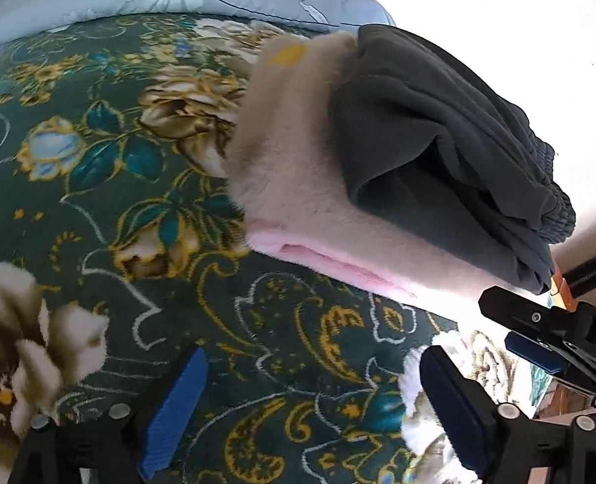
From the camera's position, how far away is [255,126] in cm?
16.3

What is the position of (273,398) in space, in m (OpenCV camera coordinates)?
(-0.017, 0.099, 0.177)

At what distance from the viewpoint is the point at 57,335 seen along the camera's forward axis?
0.140 m

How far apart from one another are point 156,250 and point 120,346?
0.071m

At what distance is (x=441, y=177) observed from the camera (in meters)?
0.174

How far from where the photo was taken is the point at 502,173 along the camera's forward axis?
15.3 centimetres

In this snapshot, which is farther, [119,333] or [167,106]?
[167,106]

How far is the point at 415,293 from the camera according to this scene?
244mm

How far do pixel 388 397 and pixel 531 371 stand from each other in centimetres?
28.4

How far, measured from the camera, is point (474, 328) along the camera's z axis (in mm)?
293

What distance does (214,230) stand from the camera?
0.224 m

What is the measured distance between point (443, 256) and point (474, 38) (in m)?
1.830

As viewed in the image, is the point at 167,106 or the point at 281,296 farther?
the point at 167,106

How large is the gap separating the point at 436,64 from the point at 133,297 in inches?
9.57

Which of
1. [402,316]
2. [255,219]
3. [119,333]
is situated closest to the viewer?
[119,333]

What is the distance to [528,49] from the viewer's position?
102.9 cm

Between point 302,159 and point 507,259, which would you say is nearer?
point 302,159

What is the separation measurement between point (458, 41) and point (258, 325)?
1.926 m

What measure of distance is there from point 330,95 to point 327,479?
245mm

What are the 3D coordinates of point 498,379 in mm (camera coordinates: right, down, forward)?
(237, 158, 276)

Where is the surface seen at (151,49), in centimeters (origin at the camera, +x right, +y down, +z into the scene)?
(-19.8, -26.2, 31.7)

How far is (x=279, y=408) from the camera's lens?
175 millimetres

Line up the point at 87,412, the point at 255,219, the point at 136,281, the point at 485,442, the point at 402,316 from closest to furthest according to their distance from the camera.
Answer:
the point at 485,442
the point at 87,412
the point at 136,281
the point at 255,219
the point at 402,316
